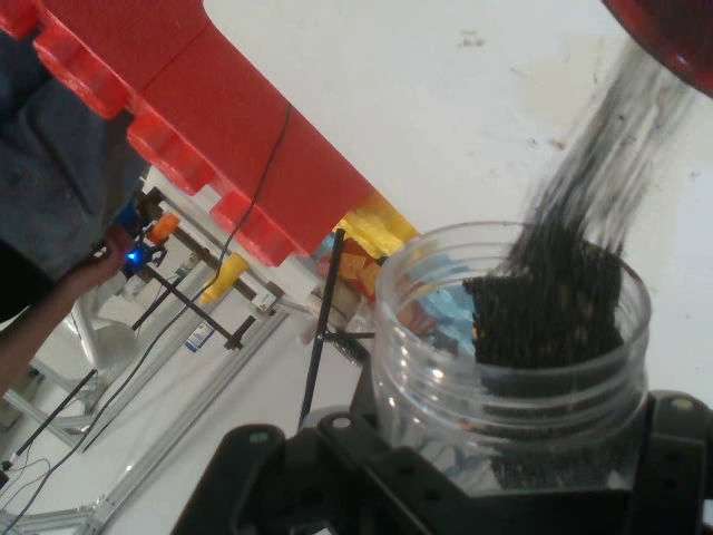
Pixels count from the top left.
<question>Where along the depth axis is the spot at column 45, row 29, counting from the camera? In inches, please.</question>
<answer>About 34.2 in.</answer>
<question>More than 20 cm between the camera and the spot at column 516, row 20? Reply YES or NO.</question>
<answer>YES.</answer>
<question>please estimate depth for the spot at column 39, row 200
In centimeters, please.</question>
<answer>About 93.9 cm.</answer>
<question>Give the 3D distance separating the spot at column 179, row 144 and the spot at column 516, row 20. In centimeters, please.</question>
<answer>About 60.2 cm.</answer>
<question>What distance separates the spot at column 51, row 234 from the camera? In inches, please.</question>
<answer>About 37.8 in.</answer>
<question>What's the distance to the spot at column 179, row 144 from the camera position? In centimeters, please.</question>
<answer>About 85.5 cm.</answer>
